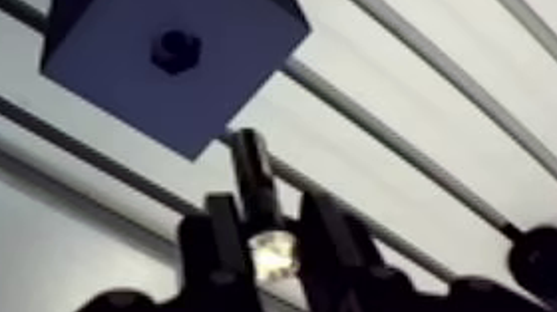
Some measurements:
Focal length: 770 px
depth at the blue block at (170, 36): 29 cm.
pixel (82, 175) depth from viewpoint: 39 cm.
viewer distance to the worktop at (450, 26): 38 cm.
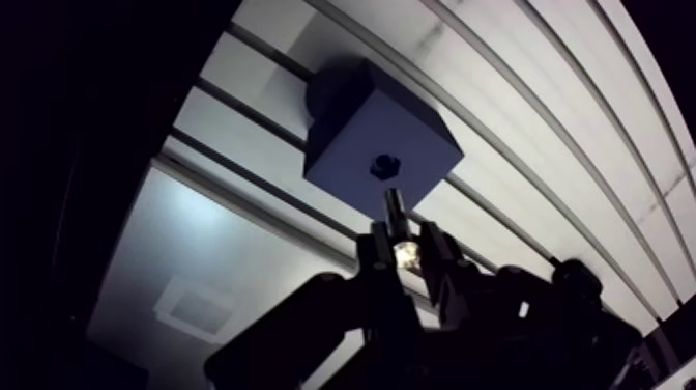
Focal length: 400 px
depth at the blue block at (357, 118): 23 cm.
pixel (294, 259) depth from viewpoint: 37 cm.
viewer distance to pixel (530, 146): 32 cm.
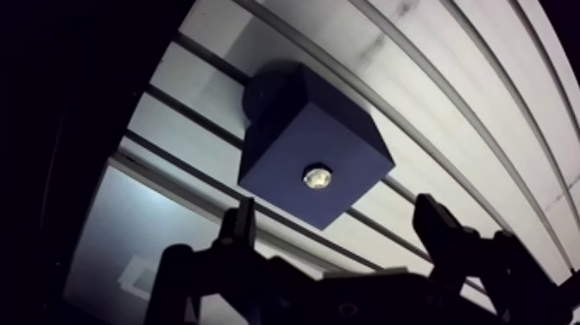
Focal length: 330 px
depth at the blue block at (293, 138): 20 cm.
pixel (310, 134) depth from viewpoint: 19 cm.
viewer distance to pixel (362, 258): 38 cm.
